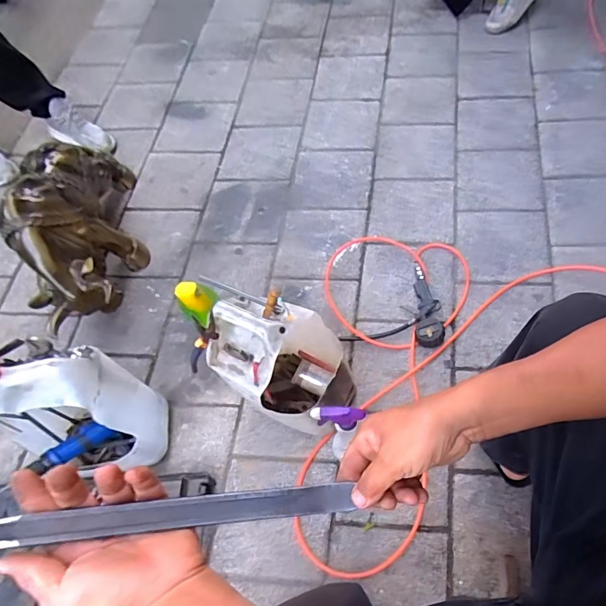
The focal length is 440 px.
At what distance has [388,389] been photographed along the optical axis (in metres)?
0.97

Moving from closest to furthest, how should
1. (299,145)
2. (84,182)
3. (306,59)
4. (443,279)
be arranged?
(443,279)
(84,182)
(299,145)
(306,59)

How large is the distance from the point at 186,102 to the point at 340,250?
0.86m

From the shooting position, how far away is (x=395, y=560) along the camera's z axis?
77.7 centimetres

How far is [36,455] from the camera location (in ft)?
3.11

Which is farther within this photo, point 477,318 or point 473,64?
point 473,64

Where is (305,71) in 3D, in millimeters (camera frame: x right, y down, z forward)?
(34, -747, 1677)

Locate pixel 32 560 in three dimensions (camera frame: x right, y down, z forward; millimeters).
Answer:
(-208, 204, 356)

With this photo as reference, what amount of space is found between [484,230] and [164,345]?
888 millimetres

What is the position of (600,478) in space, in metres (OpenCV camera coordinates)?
(0.334, 0.196, 0.413)

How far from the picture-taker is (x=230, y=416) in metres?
1.04

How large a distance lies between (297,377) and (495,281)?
56.3cm

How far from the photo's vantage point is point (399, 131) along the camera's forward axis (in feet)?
4.78

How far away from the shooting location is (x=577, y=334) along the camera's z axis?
1.235 feet

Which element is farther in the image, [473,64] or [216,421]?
[473,64]

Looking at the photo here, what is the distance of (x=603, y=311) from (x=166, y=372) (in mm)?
975

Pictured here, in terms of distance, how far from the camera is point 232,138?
1.56 m

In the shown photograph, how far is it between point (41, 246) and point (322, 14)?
1335 mm

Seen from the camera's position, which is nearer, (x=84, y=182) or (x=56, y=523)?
(x=56, y=523)

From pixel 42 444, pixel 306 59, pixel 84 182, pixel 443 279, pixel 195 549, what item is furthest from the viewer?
pixel 306 59

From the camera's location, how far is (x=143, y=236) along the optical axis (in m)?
1.41

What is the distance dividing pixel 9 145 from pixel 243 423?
1492mm

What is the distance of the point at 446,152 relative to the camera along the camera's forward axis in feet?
4.54
